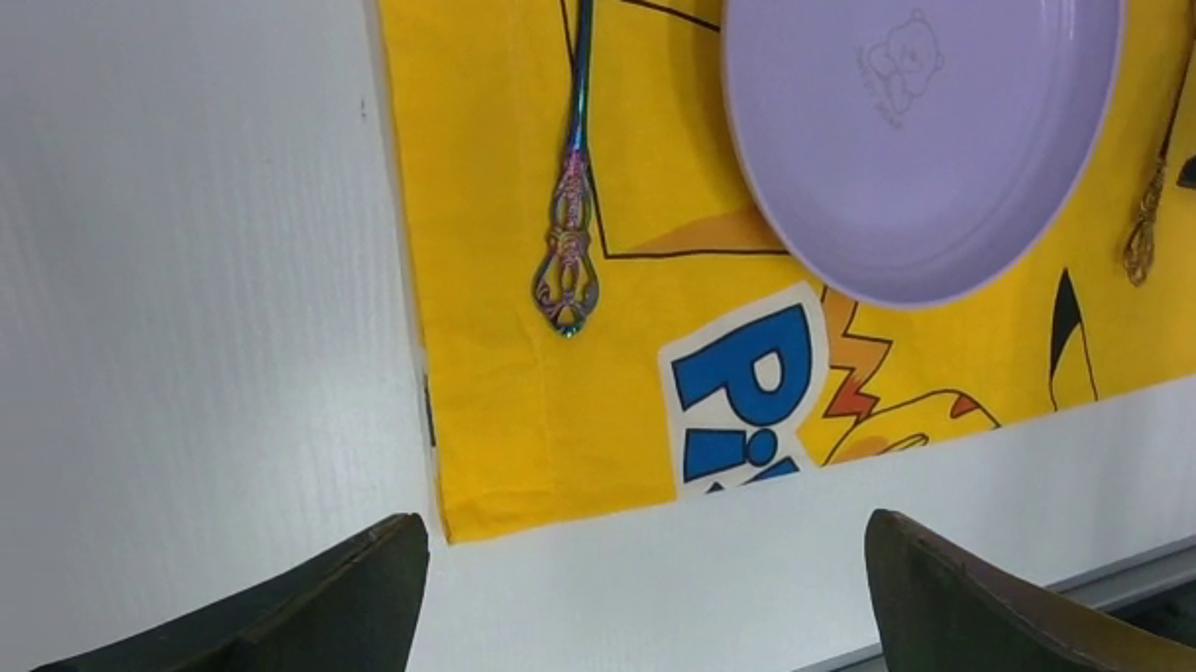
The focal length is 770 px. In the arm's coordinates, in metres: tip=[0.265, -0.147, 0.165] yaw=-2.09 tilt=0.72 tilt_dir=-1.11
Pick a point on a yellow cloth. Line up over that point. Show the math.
Yellow cloth: at (556, 431)
Where the gripper would land: (467, 380)
Offset right in the image ≈ 0.034 m
Offset up in the image ≈ -0.024 m
Image right, in the arm's axes = (cos(yaw), sin(yaw)) = (cos(-2.09), sin(-2.09)) = (-0.496, -0.868)
Image up, in the arm's axes = (-sin(yaw), cos(yaw)) = (0.868, -0.496)
Move = offset right × image right + offset up × image up = 0.034 × (-0.496, -0.868) + (-0.024) × (0.868, -0.496) = (-0.038, -0.018) m
Goal = tip + move = (0.265, -0.147) + (-0.038, -0.018) = (0.227, -0.165) m
Distance to move = √((-0.038)² + (-0.018)²) = 0.042 m
Already lined up (within 0.02 m)? 0.042 ≥ 0.02, so no
